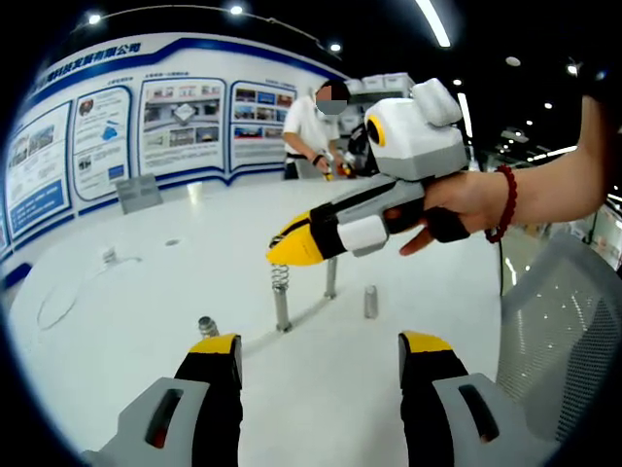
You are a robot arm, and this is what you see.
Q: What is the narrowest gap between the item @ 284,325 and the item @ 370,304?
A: ~8.8 centimeters.
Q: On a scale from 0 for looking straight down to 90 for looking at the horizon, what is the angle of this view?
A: ~68 degrees.
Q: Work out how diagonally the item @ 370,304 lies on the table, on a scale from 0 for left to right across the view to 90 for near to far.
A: ~79 degrees.
